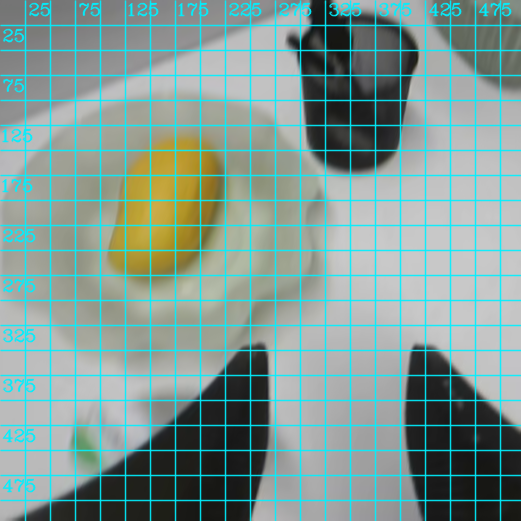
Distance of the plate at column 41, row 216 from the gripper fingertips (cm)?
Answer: 32.3cm from the fingertips.
